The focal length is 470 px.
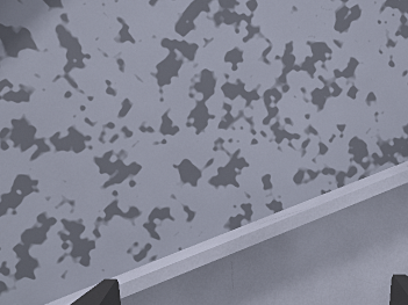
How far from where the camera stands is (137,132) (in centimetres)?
17.7

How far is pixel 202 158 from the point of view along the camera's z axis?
17.8 centimetres

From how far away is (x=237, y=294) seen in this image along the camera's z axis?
6.92 inches

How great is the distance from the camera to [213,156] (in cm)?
17.9

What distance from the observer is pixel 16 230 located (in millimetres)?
173

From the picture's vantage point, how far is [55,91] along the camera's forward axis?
0.572 feet

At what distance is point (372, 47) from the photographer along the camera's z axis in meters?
0.185

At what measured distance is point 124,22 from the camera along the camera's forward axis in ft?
0.579

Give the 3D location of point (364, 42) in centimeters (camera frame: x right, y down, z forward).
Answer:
(6.5, -4.5, 18.4)

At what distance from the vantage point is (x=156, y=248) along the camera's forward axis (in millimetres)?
177
